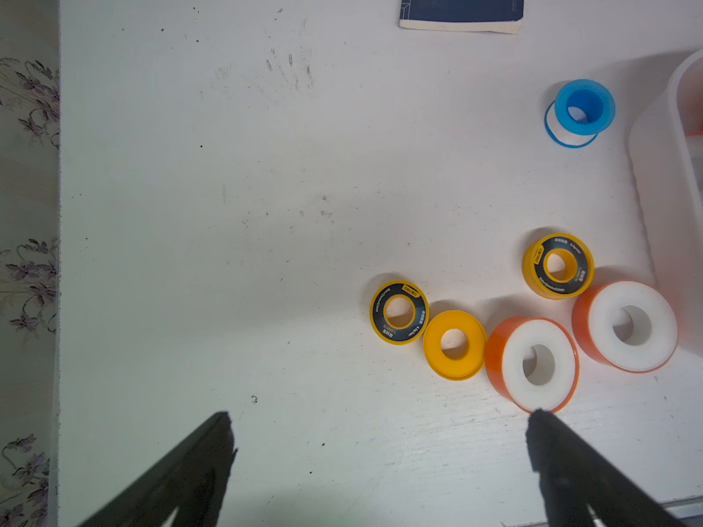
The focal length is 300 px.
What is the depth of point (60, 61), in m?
0.354
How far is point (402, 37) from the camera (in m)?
0.327
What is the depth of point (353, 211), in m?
0.300
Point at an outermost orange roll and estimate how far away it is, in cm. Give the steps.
Pixel: (548, 376)
Endpoints: (485, 364), (578, 364)
Size in the image = 578 − 485 = 93 px
Physical size ≈ 7.6 cm
Depth = focal length × physical size / size in the image = 300 × 7.6 / 93 = 24.5 cm
